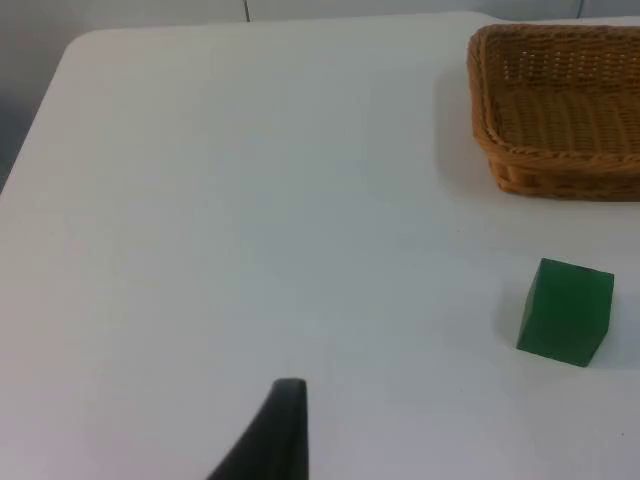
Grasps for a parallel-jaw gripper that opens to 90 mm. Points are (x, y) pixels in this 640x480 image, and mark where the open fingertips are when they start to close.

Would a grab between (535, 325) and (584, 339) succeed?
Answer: No

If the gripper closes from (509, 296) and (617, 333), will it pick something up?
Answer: Yes

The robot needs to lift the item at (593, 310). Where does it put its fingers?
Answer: [[511, 303], [614, 330]]

